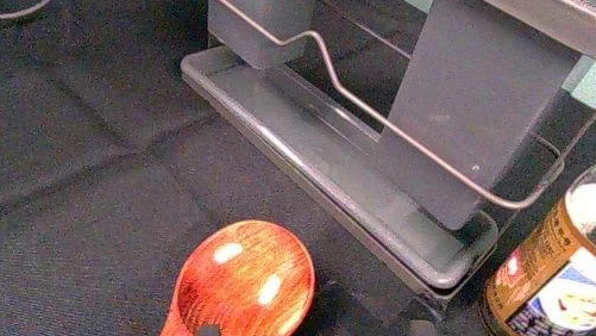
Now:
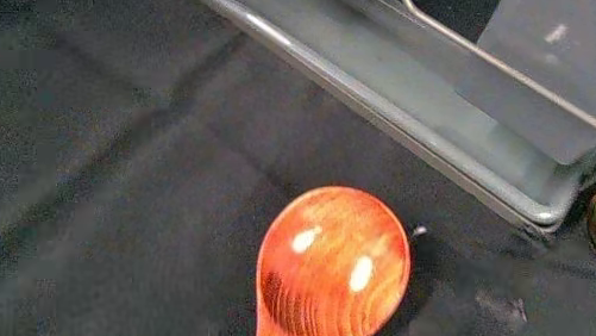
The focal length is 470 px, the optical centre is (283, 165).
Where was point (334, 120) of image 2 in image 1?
[277, 187]
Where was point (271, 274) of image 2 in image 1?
[190, 280]
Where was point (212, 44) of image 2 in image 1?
[190, 116]
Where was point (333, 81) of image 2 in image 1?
[281, 154]
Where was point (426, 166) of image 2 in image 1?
[347, 233]
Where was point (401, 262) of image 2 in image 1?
[306, 291]
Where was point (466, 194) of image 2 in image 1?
[379, 261]
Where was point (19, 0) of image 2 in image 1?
[45, 59]
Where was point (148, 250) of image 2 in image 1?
[88, 257]
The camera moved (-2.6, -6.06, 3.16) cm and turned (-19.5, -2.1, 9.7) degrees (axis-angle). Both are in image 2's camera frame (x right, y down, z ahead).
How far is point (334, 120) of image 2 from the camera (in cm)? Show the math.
In image 1: (277, 187)
Lens distortion: small
Corrected for the turn = (277, 187) rotated by (19.5, 2.1, -9.7) degrees = (284, 23)
Shift in y = 23 - 120 = -97 px
Pixels from centre = 23 - 165 = -142 px
Depth = (focal length * move down - pixels from centre * move ahead) / shift = (470 * (-6.06) - (-142) * 3.16) / (-97) = (-2848.2 - (-448.72)) / (-97) = -2399.48 / (-97) = 24.7 cm
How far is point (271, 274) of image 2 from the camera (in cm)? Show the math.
In image 1: (190, 280)
Lens distortion: small
Corrected for the turn = (190, 280) rotated by (19.5, 2.1, -9.7) degrees = (217, 130)
Shift in y = 130 - 274 = -144 px
Pixels from centre = 130 - 165 = -35 px
Depth = (focal length * move down - pixels from centre * move ahead) / shift = (470 * (-6.06) - (-35) * 3.16) / (-144) = (-2848.2 - (-110.6)) / (-144) = -2737.6 / (-144) = 19.0 cm
